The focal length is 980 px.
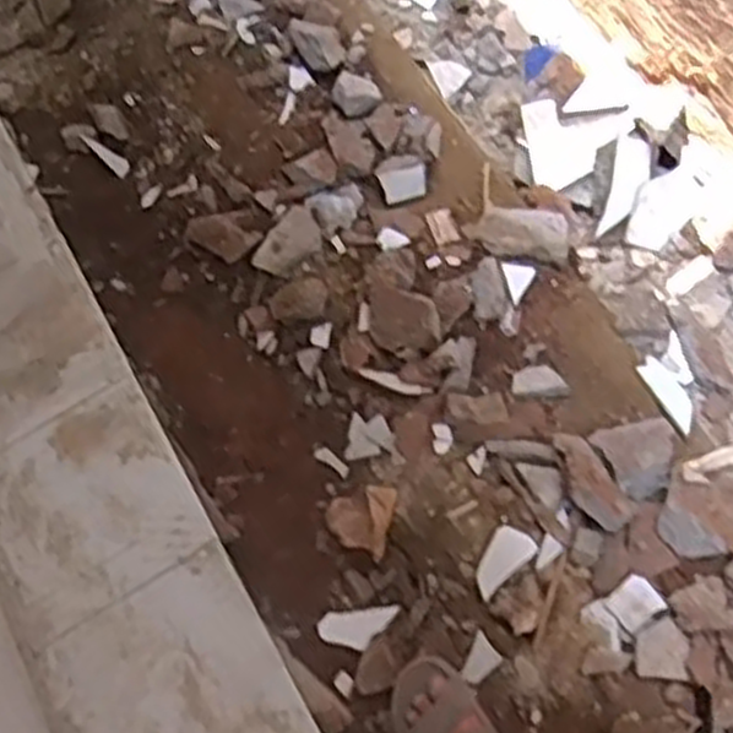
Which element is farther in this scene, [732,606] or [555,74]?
[555,74]

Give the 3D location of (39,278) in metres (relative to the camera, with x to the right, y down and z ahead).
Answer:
(-0.491, -0.132, 1.470)

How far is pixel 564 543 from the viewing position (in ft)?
4.549

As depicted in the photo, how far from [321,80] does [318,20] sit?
0.119 meters

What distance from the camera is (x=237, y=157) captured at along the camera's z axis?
1.642m

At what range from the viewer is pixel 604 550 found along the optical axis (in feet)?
4.531

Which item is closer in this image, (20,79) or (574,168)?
(574,168)

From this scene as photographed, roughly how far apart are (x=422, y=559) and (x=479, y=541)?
86 mm

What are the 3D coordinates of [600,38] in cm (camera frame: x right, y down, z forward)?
(40.0, -56.2, 164.3)

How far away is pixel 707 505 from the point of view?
1.362m

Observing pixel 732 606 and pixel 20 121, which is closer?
pixel 732 606

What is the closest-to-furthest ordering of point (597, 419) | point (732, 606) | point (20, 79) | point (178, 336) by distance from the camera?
1. point (732, 606)
2. point (597, 419)
3. point (178, 336)
4. point (20, 79)

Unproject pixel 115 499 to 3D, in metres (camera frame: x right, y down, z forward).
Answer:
(-0.357, 0.189, 1.416)

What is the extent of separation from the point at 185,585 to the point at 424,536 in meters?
0.337

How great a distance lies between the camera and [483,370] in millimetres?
1485

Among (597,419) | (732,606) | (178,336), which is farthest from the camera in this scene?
(178,336)

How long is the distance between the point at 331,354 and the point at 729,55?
72.4 cm

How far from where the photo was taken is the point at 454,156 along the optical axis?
5.219ft

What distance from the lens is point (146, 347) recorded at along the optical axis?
1.602m

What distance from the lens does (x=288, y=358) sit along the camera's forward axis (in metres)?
1.532

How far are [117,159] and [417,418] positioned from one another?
721 millimetres

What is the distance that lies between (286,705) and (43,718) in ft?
1.060

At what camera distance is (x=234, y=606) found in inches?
53.29
